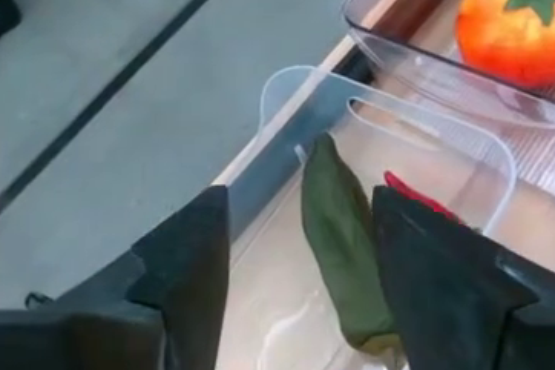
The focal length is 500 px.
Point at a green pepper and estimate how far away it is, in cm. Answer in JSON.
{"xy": [342, 251], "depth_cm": 26.1}
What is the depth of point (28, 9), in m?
2.377
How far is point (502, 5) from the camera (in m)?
0.279
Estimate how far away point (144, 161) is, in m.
1.569
